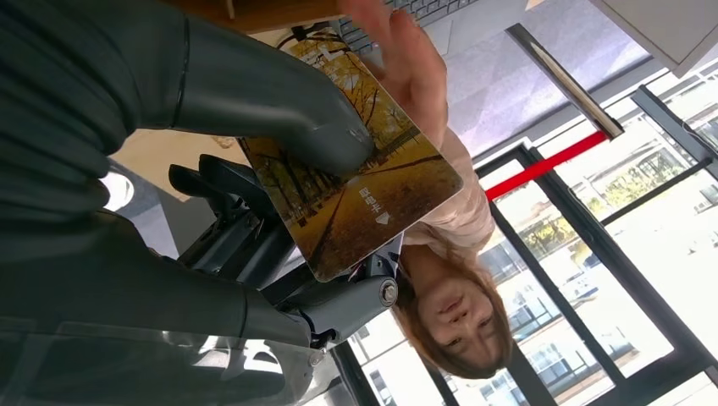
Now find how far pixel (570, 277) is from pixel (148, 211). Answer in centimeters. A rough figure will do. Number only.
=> 316
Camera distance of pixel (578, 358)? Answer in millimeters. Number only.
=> 2880
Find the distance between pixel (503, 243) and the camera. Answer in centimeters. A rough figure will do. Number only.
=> 332
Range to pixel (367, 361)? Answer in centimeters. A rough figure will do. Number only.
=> 320
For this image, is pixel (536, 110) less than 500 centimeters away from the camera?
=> Yes.
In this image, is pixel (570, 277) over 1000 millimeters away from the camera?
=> Yes.
